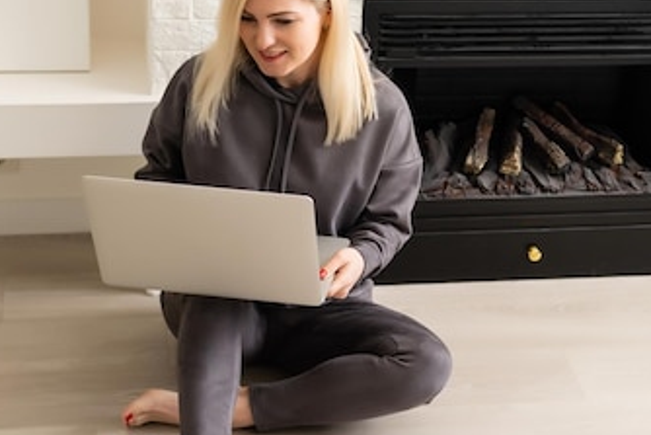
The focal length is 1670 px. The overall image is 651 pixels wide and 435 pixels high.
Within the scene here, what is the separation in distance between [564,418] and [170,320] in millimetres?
735

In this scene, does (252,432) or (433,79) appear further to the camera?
(433,79)

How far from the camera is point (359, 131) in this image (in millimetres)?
2884

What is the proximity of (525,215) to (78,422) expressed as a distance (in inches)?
42.0

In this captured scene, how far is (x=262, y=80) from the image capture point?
9.38 ft

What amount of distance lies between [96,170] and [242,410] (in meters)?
0.89

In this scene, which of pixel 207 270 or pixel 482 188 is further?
pixel 482 188

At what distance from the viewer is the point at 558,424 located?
2995 millimetres

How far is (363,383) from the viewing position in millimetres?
2864

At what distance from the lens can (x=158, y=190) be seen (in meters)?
2.66

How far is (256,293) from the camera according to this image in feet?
9.10

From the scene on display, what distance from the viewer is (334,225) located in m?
2.94

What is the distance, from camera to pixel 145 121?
3.25 m

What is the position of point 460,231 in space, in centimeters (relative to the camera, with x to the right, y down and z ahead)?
(28, 3, 347)

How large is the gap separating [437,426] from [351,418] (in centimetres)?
18

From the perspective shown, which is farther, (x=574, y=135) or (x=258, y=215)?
(x=574, y=135)

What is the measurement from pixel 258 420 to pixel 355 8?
0.84m

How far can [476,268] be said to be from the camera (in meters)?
3.51

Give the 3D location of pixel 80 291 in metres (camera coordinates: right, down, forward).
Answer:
(-0.49, 0.15, 3.40)

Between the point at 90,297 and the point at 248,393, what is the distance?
590 mm

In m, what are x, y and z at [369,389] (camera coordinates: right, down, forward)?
(0.08, 0.29, 2.87)
